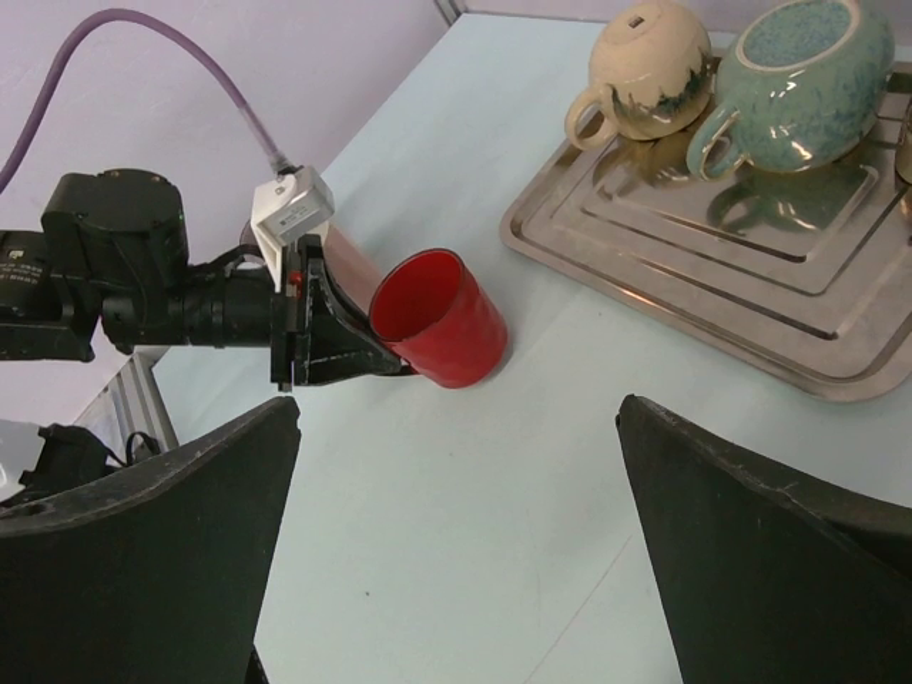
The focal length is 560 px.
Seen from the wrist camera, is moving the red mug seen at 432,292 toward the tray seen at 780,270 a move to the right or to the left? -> right
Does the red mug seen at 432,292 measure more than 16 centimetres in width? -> no
